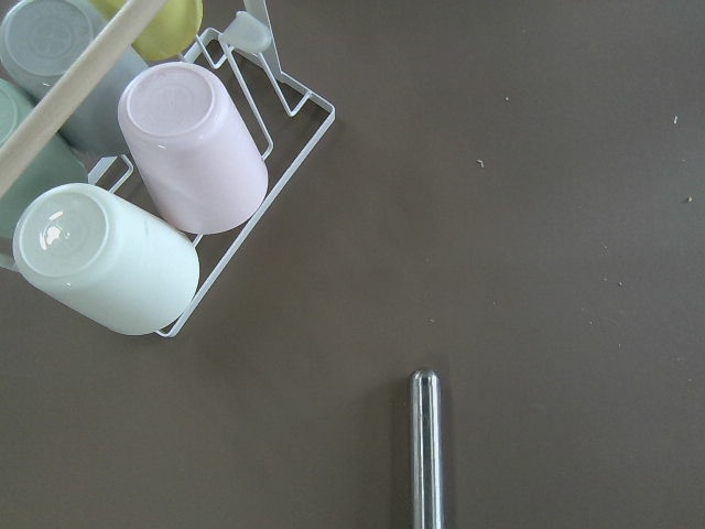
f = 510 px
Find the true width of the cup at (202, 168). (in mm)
62 millimetres
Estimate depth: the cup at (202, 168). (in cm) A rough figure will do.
28 centimetres
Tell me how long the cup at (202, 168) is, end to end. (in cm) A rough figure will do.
10 centimetres
